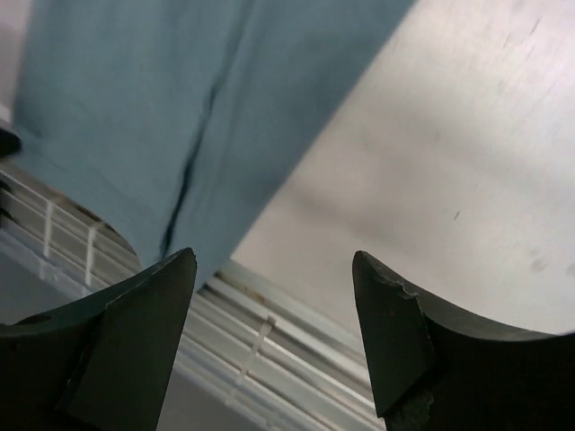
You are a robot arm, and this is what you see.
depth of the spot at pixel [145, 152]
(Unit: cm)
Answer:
24.8 cm
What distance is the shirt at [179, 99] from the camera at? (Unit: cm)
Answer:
22.4 cm
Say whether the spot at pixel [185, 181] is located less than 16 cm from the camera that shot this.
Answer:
nope
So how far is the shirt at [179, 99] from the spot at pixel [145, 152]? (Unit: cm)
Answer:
4.9 cm
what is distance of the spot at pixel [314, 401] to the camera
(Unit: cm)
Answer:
27.3 cm
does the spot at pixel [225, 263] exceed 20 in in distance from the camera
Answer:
nope
